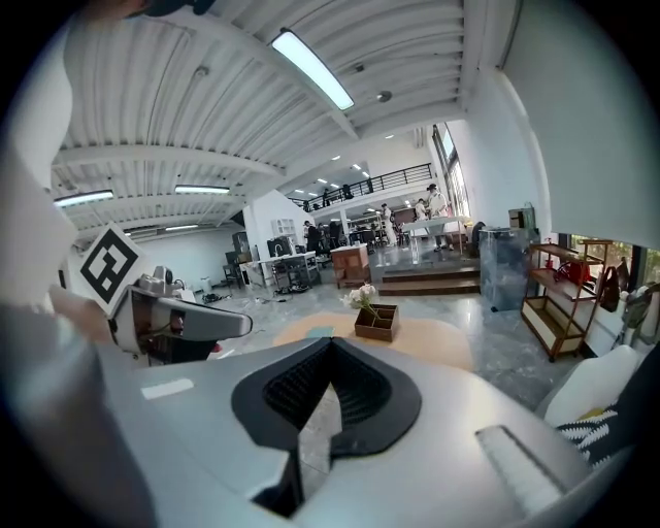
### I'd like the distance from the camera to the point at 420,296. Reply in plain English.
Somewhere near 6.3ft.

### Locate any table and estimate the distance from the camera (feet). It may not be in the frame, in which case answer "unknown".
438,339, 1.8ft

